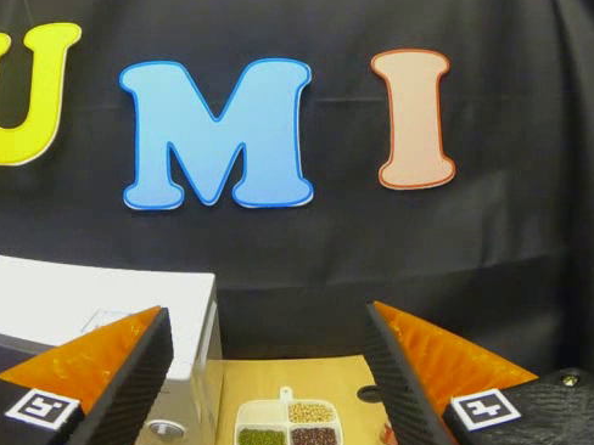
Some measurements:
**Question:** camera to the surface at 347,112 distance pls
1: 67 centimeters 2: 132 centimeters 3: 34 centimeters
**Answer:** 1

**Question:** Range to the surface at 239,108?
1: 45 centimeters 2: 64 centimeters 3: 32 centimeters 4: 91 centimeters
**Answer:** 2

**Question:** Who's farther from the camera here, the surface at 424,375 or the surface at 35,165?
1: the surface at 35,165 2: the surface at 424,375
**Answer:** 1

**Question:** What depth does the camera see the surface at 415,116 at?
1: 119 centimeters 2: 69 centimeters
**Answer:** 2

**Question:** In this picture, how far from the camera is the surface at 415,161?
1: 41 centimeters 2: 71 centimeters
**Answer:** 2

